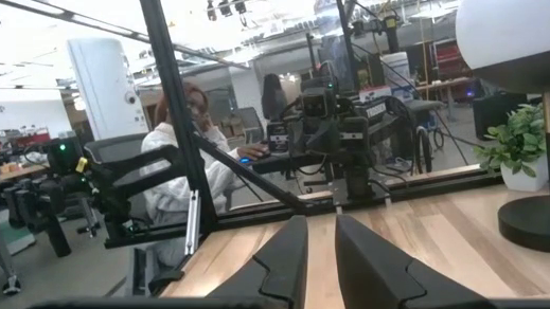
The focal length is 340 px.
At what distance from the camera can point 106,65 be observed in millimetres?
3789

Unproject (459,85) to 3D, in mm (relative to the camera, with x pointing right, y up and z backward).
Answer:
(2294, 861, -4221)

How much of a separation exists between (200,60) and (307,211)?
14.063 feet

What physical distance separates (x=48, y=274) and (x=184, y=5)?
136.19 inches

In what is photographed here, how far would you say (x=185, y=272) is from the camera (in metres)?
0.627

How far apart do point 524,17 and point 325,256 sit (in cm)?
42.5

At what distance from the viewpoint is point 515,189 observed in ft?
2.118

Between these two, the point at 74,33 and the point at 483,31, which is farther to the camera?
the point at 74,33

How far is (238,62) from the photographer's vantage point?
4.685 metres

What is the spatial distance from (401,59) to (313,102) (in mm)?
1048

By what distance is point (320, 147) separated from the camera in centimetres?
58.8

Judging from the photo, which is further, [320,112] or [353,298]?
[320,112]

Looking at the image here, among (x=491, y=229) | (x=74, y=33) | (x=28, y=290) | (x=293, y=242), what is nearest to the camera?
(x=293, y=242)

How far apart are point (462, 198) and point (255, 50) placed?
4292 millimetres

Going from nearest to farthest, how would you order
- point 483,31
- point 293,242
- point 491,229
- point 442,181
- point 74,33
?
1. point 293,242
2. point 483,31
3. point 491,229
4. point 442,181
5. point 74,33

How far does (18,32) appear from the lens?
14.016 feet

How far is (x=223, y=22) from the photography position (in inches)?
181.26

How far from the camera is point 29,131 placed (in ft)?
14.960

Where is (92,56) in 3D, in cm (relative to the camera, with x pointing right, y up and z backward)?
(-189.0, 101.5, -370.9)

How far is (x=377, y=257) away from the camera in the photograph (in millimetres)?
74

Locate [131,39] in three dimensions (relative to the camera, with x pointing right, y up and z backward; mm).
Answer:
(-1791, 1441, -4479)

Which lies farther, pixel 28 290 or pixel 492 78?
pixel 28 290

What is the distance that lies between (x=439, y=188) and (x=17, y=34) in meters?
5.141
